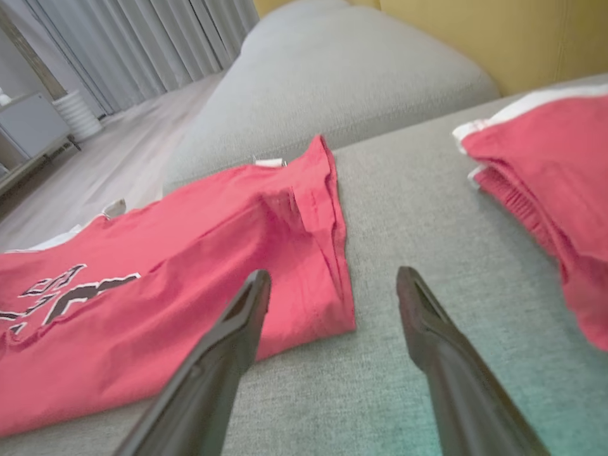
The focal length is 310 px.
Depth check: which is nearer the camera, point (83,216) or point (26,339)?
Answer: point (26,339)
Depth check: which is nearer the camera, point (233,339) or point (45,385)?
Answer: point (233,339)
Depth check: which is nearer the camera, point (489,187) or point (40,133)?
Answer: point (489,187)
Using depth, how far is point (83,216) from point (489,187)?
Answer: around 1760 millimetres
